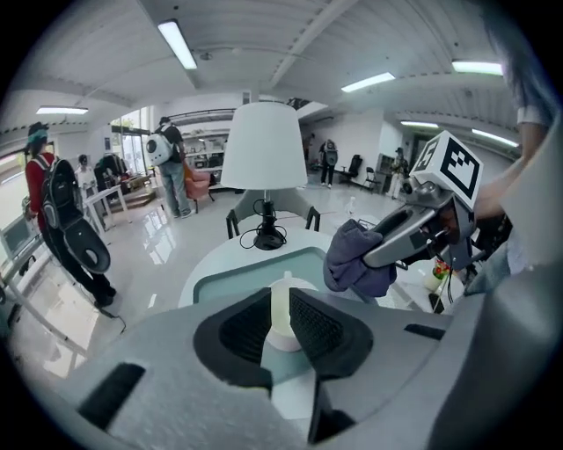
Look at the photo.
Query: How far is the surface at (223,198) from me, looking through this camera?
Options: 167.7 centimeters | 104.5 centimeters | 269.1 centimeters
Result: 269.1 centimeters
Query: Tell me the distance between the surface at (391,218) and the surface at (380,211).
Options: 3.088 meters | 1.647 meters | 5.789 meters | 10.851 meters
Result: 3.088 meters
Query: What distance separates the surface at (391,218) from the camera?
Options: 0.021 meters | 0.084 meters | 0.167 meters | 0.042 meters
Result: 0.167 meters
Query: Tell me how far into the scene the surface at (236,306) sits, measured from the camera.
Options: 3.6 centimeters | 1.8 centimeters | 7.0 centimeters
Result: 7.0 centimeters
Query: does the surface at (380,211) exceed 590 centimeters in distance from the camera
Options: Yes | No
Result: No
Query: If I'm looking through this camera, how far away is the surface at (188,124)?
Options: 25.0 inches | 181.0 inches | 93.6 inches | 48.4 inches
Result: 93.6 inches
